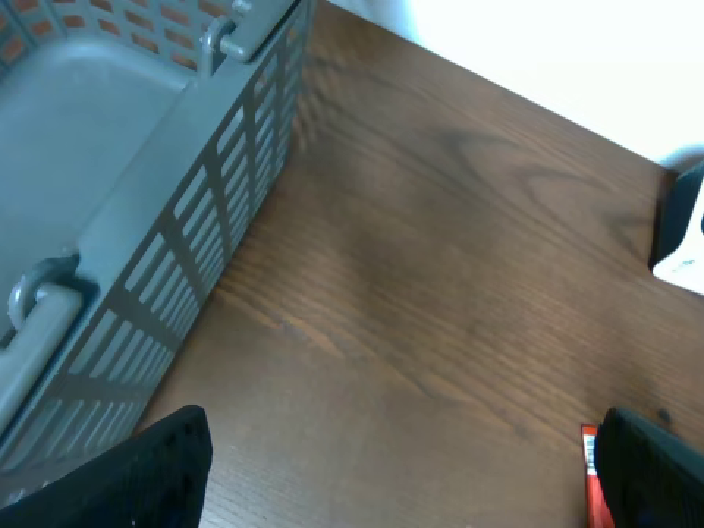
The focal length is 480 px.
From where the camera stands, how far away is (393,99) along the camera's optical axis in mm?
506

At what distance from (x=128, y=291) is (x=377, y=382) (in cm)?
25.3

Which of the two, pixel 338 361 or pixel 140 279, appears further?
pixel 338 361

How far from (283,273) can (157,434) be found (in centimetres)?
34.9

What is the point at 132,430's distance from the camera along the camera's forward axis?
338 mm

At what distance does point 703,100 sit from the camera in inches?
17.04

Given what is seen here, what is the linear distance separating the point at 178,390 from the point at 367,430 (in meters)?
0.155

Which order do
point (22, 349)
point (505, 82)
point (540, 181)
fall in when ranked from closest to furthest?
1. point (22, 349)
2. point (540, 181)
3. point (505, 82)

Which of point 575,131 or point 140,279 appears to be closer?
point 140,279

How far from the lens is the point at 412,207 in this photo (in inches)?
18.38

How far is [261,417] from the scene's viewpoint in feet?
1.283

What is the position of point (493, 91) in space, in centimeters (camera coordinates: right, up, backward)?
(16.0, 19.5, -52.5)

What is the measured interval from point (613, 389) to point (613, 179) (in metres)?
0.232

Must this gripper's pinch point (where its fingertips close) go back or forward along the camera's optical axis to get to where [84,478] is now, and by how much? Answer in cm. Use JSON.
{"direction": "back", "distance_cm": 2.5}

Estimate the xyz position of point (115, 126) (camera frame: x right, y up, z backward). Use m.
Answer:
(-0.209, 0.122, -0.442)

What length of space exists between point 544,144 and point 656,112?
11.6cm

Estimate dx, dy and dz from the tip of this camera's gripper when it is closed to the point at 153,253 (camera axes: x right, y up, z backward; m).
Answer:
(-0.096, 0.039, -0.125)

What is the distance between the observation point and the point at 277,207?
0.451 metres

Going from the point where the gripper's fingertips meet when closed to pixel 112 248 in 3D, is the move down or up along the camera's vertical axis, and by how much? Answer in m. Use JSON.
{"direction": "up", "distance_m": 0.039}

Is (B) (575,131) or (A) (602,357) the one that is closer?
(A) (602,357)

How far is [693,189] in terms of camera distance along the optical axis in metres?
0.441

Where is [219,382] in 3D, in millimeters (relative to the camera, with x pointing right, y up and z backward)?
(-106, -96, -397)

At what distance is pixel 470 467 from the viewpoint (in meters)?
0.394

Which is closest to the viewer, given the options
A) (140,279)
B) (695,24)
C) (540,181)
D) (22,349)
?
(22,349)

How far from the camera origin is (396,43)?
1.745 feet

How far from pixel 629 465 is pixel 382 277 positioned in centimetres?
36.4

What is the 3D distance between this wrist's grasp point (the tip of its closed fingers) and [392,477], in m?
0.324
